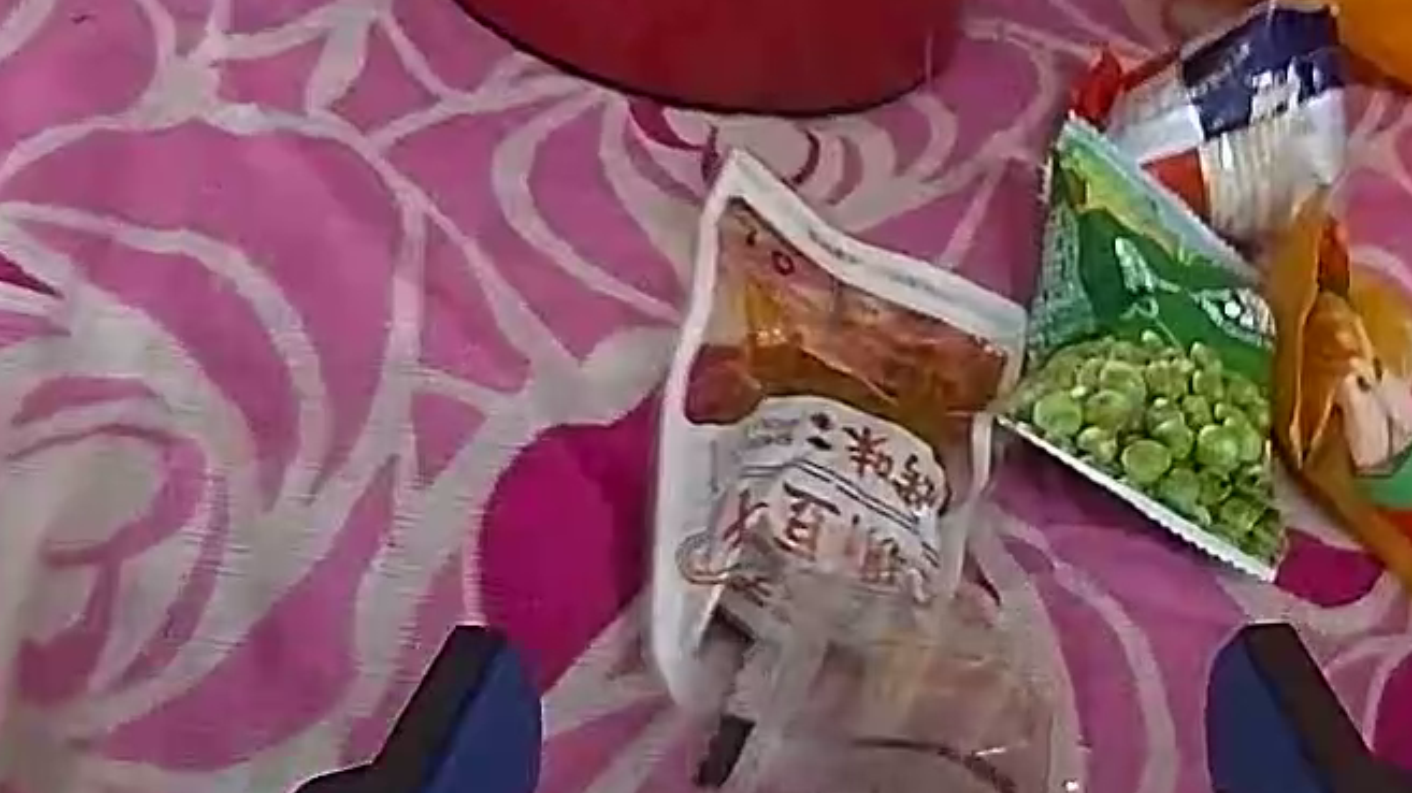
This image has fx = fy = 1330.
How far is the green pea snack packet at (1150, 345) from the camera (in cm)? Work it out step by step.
True size ≈ 4.2 cm
Edge pixels: (1029, 325), (1271, 365)
Size in pixels = sqrt((1271 - 1029)^2 + (365 - 325)^2) = 245 px
Distance = focal length * true size / size in pixels = 1330 * 4.2 / 245 = 22.8 cm
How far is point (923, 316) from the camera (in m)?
0.23
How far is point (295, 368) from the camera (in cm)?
17.4
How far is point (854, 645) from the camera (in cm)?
17.0
